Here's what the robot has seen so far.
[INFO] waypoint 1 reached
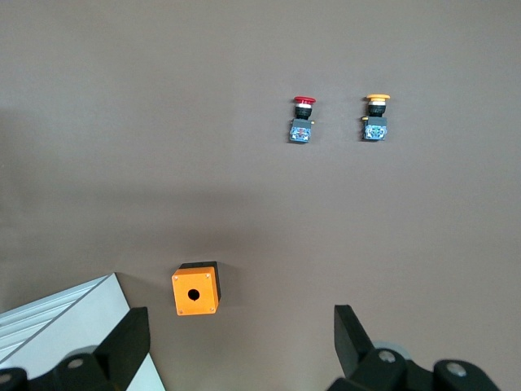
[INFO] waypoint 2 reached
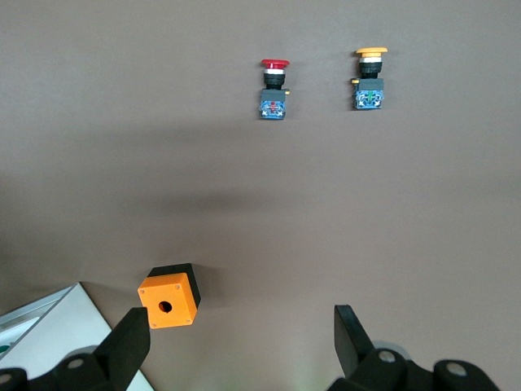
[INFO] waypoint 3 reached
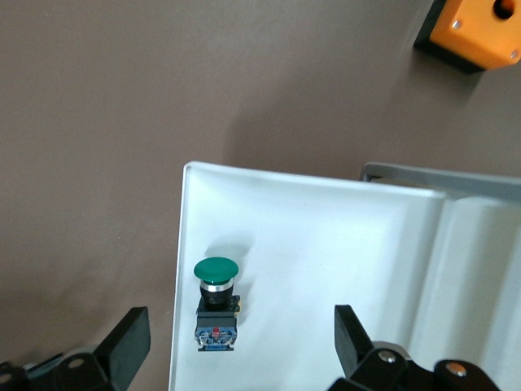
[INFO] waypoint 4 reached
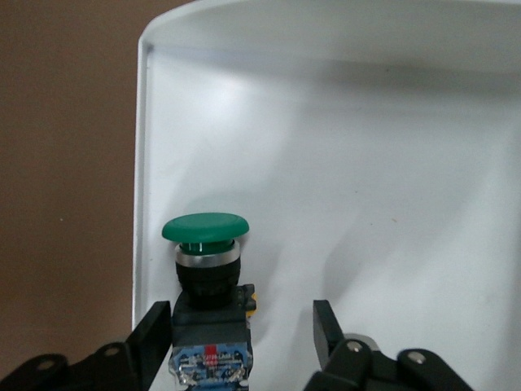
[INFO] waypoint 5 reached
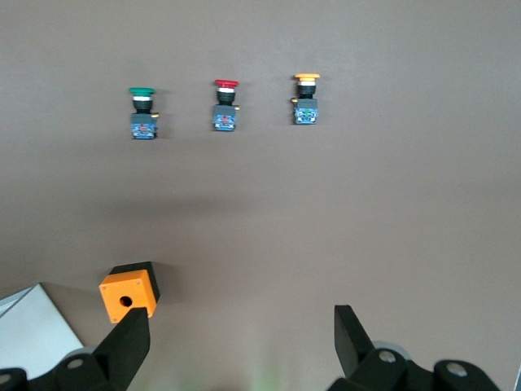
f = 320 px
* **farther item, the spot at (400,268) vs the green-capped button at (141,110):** The spot at (400,268)
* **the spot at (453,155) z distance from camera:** 56.4cm
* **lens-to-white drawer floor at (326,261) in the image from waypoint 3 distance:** 29.3cm
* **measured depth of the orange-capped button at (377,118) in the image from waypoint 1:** 54.4cm
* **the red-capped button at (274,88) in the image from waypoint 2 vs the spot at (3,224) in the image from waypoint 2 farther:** The spot at (3,224) in the image from waypoint 2
